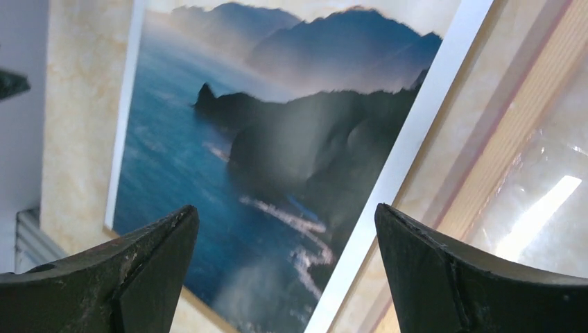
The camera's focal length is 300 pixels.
Question: The spot at pixel x=120, y=248 is less than 2.2 in from camera, true?
A. Yes
B. No
Answer: B.

Question: What's the z-distance of the spot at pixel x=111, y=272 from the camera?
A. 1.9 in
B. 3.0 in
Answer: B.

Question: Need depth of the spot at pixel x=357, y=61 from the camera.
A. 13.5 in
B. 8.3 in
Answer: B.

Question: How far into the scene is the spot at pixel x=180, y=280, counting from the camera?
A. 5.0 in
B. 2.4 in
Answer: A.

Question: The spot at pixel x=228, y=73 vs the spot at pixel x=463, y=279, which is nearer the lens?
A. the spot at pixel x=463, y=279
B. the spot at pixel x=228, y=73
Answer: A.

Question: Where along the depth axis is the spot at pixel x=294, y=189, counting from the camera?
A. 46.7 in
B. 21.4 in
C. 9.8 in
Answer: C.

